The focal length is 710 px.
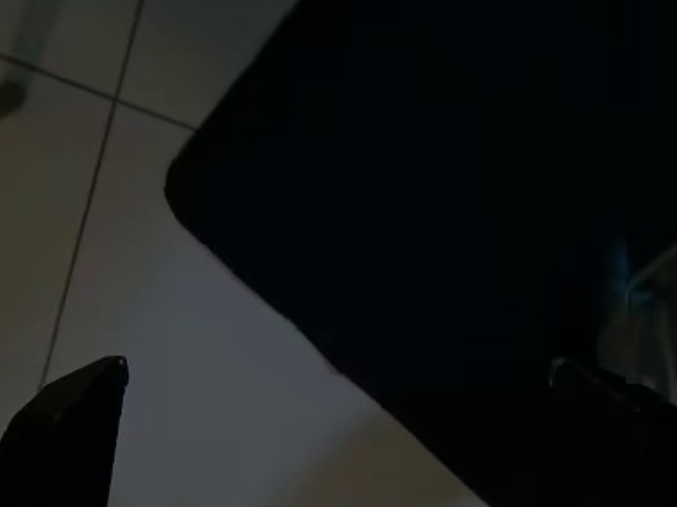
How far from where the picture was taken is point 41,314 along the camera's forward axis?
736 mm

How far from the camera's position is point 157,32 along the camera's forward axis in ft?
2.118

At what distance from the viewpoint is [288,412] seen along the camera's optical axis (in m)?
0.710

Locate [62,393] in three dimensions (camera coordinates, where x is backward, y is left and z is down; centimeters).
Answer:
(-8.9, 3.6, 1.8)

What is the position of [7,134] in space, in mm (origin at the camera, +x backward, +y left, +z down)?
(-696, 331, -120)

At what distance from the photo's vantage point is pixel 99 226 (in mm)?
699

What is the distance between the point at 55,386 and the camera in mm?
94

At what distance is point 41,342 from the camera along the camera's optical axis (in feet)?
2.440

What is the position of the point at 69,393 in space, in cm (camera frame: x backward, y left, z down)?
(-8.9, 3.5, 1.8)

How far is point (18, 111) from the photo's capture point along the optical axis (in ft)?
2.256

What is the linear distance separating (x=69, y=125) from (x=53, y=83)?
0.042 m

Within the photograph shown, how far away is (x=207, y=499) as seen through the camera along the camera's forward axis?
76.0 cm

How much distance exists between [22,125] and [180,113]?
0.170 meters

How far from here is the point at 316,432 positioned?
711 mm
